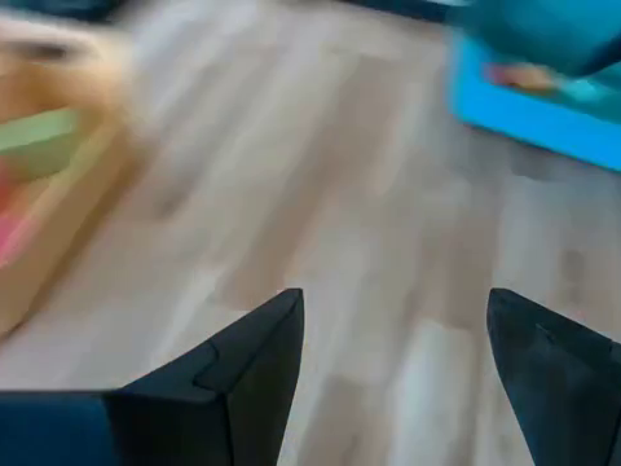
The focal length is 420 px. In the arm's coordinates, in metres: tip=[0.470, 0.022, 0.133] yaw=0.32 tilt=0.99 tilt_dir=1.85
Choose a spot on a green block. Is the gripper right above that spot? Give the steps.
Green block: pixel (32, 140)
Spot straight below the gripper: (366, 430)
Gap right in the picture ≈ -0.222 m
Gap up in the picture ≈ 0.164 m
Picture right, in the arm's axes = (cos(yaw), sin(yaw)) = (cos(0.32), sin(0.32)) = (0.949, 0.315)
Picture up, in the arm's axes = (-sin(yaw), cos(yaw)) = (-0.315, 0.949)
Move = gap right * picture right + gap up * picture up = -0.222 * (0.949, 0.315) + 0.164 * (-0.315, 0.949) = (-0.262, 0.086) m
Goal = tip + move = (0.470, 0.022) + (-0.262, 0.086) = (0.208, 0.108) m
Length of the move = sqrt((-0.262)^2 + 0.086^2) = 0.276 m
Lined up (within 0.02 m)? 0.276 >= 0.02, so no
